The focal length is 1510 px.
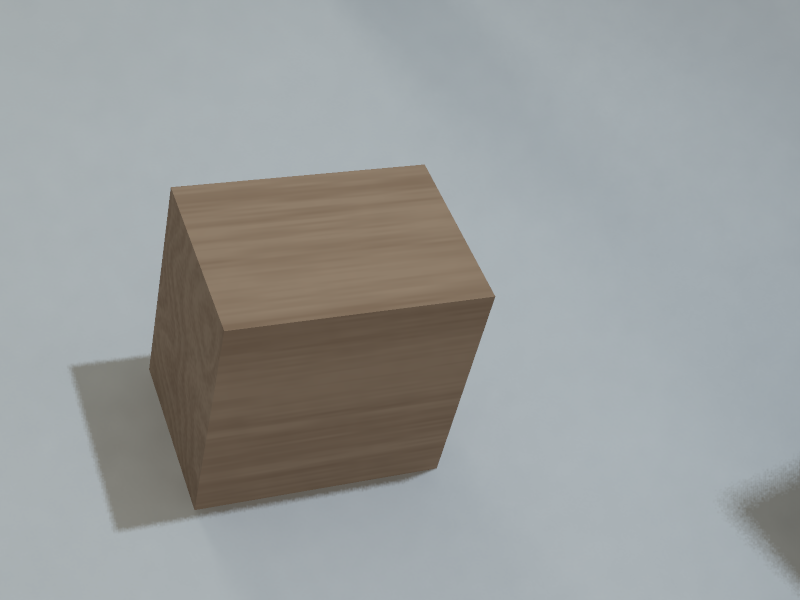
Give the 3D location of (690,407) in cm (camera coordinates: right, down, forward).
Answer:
(8.2, 3.0, 42.8)

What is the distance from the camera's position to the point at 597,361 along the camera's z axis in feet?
1.422

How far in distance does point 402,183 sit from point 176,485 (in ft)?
0.306

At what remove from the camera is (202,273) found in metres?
0.336

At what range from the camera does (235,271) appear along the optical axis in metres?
0.338

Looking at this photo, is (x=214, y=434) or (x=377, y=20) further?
(x=377, y=20)

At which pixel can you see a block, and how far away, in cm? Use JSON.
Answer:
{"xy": [312, 330], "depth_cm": 33.5}

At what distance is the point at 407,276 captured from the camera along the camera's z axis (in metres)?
0.348

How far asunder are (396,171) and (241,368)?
0.070 metres

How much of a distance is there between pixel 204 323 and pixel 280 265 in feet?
0.071

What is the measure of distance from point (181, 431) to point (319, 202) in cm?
6.7

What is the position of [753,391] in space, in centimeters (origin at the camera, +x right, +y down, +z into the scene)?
(10.2, 2.7, 43.7)

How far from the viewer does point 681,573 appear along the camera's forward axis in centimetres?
38.5

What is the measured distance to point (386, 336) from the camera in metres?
0.346

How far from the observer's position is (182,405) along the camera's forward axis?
368 mm

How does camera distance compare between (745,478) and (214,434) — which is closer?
(214,434)

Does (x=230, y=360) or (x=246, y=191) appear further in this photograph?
(x=246, y=191)

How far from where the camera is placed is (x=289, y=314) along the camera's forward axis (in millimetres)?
332
